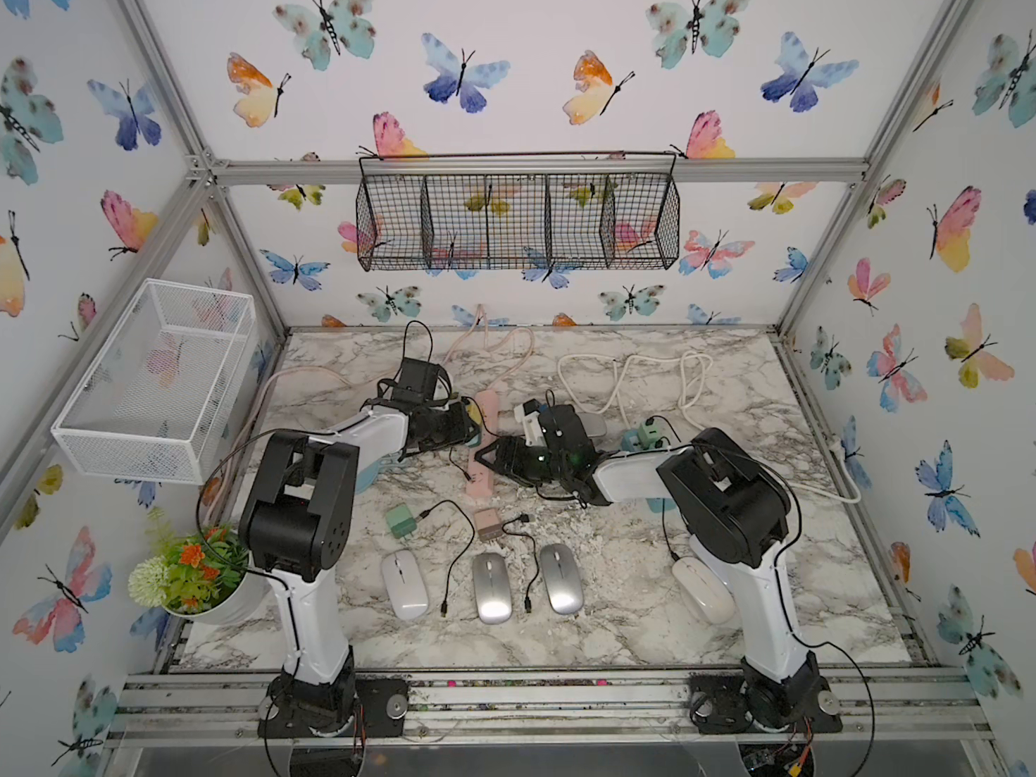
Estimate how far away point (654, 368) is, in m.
1.169
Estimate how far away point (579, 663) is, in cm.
79.6
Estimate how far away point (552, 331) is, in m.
1.240
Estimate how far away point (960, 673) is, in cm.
78.7
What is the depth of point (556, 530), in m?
0.928
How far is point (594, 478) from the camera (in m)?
0.764
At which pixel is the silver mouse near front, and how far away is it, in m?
(491, 580), 0.849 m
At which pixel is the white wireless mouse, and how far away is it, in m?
(405, 583), 0.846 m
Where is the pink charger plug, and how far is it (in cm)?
(489, 523), 91.2 cm
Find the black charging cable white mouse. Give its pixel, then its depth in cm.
(444, 606), 84.5 cm
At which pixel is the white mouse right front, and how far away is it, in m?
(703, 589), 0.844 m
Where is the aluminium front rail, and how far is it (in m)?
(887, 708), 0.762 m
